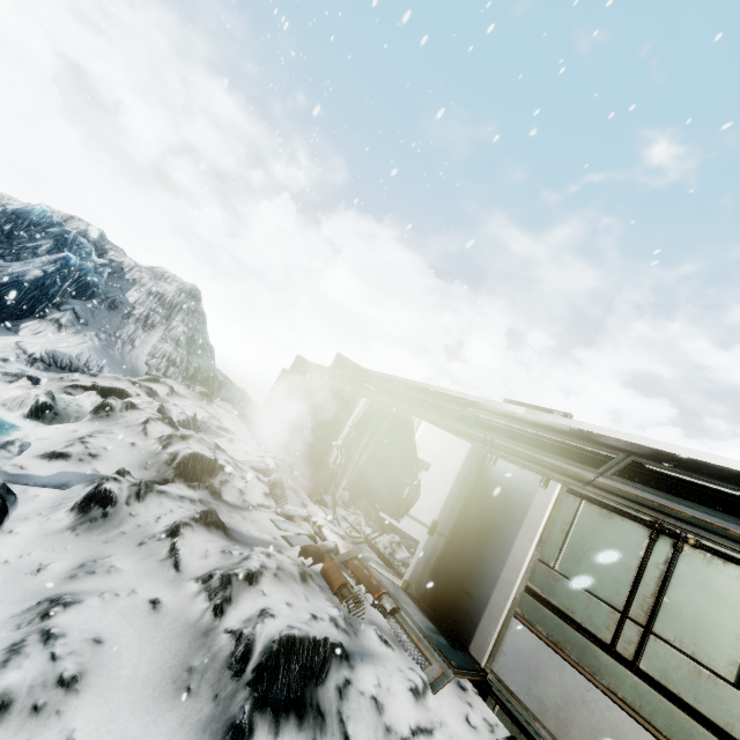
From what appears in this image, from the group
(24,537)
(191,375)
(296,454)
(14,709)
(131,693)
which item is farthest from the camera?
(191,375)

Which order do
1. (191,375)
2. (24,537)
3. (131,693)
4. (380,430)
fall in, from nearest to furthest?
(131,693) < (24,537) < (380,430) < (191,375)

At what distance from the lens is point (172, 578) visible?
4215 millimetres

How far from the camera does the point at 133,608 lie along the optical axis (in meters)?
3.73

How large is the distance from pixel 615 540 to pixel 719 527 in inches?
41.8

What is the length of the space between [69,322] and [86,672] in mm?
15826

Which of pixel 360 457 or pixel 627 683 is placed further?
pixel 360 457

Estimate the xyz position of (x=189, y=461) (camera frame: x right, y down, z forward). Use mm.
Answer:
(-3595, 1826, 7352)

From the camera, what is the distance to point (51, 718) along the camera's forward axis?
2.71 metres

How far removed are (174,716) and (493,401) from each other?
9.67 meters

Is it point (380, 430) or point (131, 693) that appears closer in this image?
point (131, 693)

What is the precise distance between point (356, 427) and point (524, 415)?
14.5 ft

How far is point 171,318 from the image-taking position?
61.2 ft

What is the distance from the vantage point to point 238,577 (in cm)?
412

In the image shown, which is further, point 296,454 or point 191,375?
point 191,375

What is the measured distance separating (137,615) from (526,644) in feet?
14.6

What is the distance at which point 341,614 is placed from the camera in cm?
450

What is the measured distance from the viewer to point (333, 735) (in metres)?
3.40

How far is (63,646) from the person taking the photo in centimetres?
308

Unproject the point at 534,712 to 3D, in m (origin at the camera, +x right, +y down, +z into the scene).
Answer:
(1.87, 3.88, 4.19)

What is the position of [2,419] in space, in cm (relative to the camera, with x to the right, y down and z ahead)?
(-771, 103, 777)

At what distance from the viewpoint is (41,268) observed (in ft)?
48.9

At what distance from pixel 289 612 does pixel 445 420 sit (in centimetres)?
535
